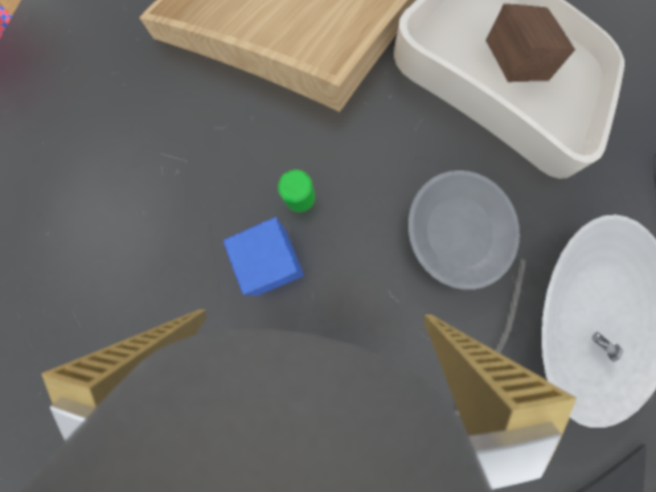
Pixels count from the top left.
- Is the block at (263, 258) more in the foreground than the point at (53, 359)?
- Yes.
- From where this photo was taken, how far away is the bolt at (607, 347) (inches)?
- 7.3 inches.
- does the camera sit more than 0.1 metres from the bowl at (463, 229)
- Yes.
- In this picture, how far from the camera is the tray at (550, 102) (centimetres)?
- 22.9 centimetres.
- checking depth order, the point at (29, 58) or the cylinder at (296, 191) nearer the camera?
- The cylinder at (296, 191).
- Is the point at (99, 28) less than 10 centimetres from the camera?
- No.
